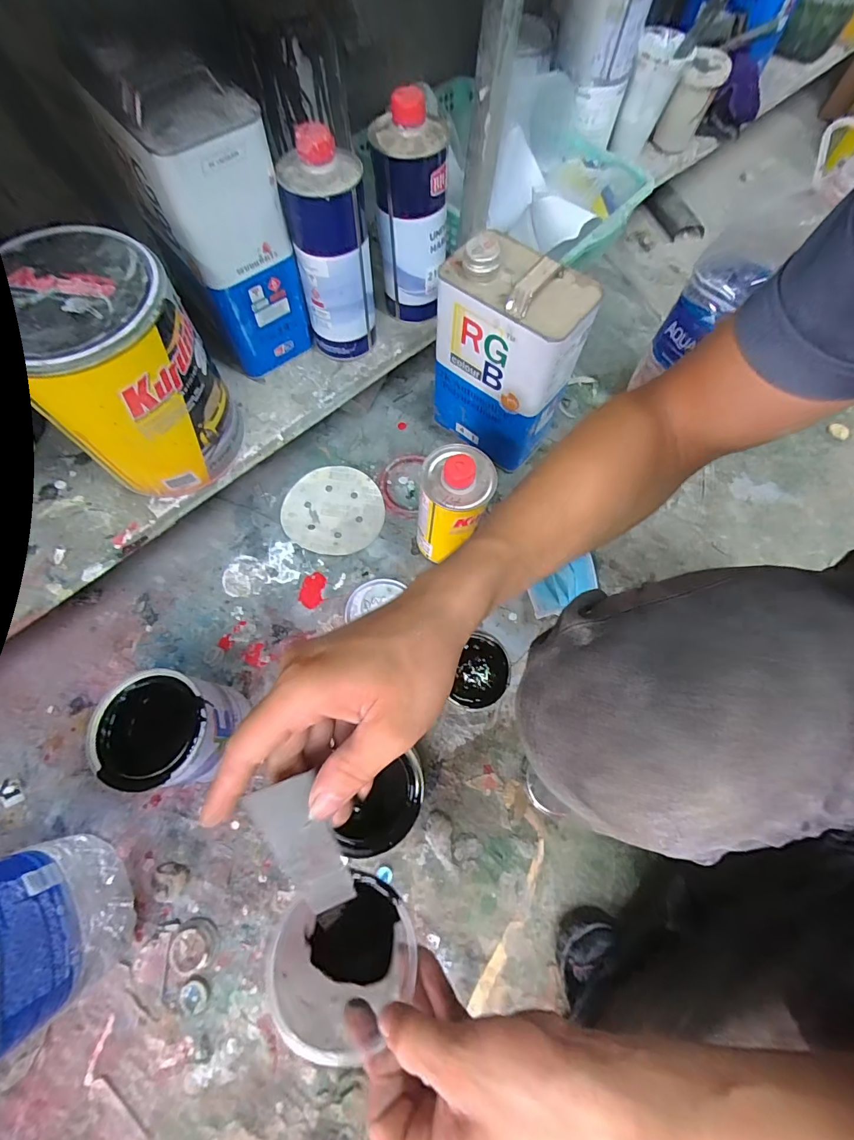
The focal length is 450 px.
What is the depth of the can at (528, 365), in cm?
60.3
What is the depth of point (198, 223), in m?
0.435
